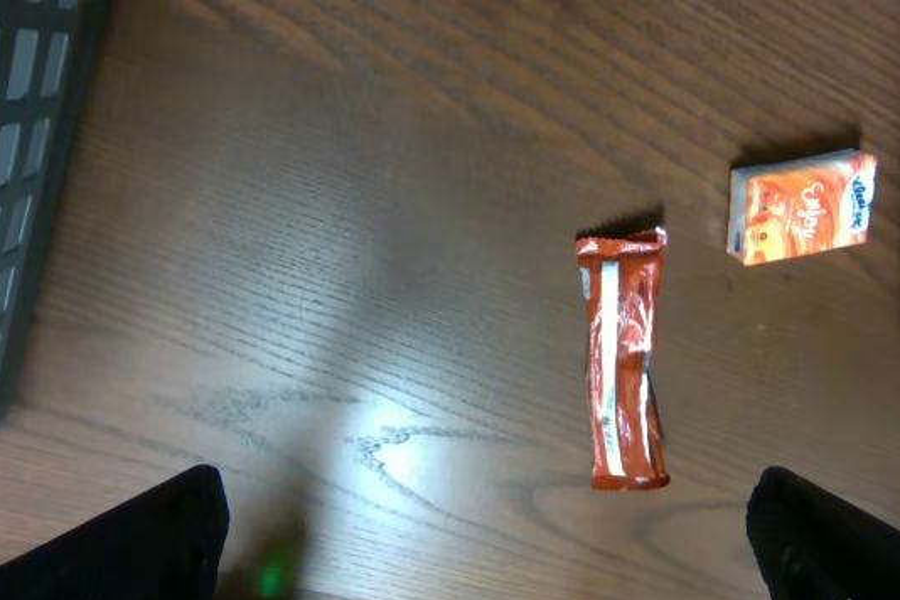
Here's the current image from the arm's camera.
Q: The orange packet at pixel x=803, y=199 — how long is it? Give it in cm. Just the number.
A: 7.5
Q: how wide the orange packet at pixel x=803, y=199 is? Give it in cm. Just the number.
A: 5.2
